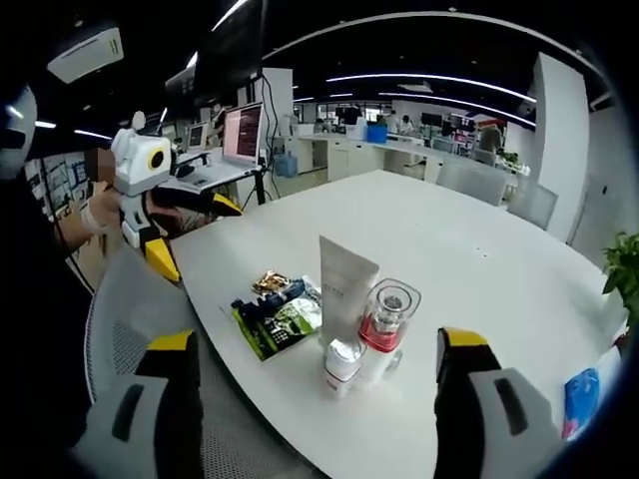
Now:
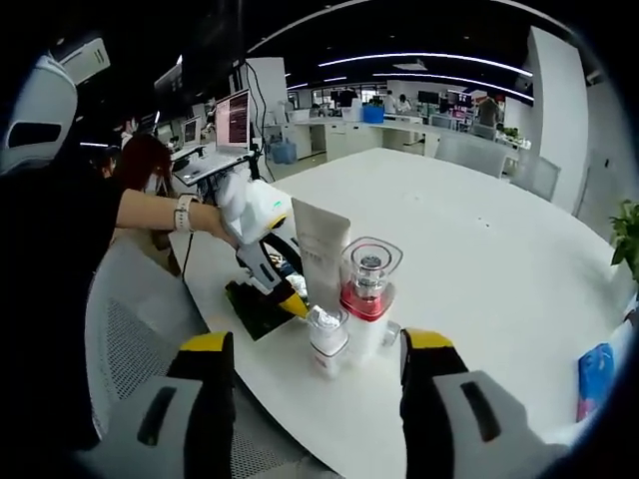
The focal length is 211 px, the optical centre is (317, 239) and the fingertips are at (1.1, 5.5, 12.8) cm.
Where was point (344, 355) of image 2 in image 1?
[355, 380]
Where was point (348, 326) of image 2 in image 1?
[364, 356]
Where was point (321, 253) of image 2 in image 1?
[344, 289]
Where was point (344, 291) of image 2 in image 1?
[364, 325]
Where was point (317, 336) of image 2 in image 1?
[334, 364]
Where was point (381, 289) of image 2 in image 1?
[398, 326]
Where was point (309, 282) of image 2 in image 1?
[326, 313]
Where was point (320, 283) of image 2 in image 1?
[339, 315]
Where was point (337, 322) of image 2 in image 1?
[357, 354]
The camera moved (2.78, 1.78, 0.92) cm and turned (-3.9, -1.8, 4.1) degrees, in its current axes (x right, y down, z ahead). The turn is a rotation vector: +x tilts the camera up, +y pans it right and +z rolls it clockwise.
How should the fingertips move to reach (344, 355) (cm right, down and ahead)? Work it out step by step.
Match in image 1: (355, 380)
Lens distortion: too large to triangulate
Depth by eye ≈ 18.4 cm
Right of the camera ≈ 2.7 cm
Down from the camera ≈ 11.5 cm
From the fingertips = (right, down, depth) - fingertips = (2.7, 11.5, 18.4) - (1.1, 5.5, 12.8) = (1.6, 6.0, 5.6) cm
Between the fingers? no
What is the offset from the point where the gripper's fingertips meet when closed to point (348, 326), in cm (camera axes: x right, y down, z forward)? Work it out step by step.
Match in image 1: (364, 356)
Lens distortion: too large to triangulate
Depth by eye ≈ 16.2 cm
Right of the camera ≈ 2.6 cm
Down from the camera ≈ 7.2 cm
From the fingertips = (right, down, depth) - fingertips = (2.6, 7.2, 16.2) - (1.1, 5.5, 12.8) = (1.5, 1.7, 3.4) cm
Between the fingers? no
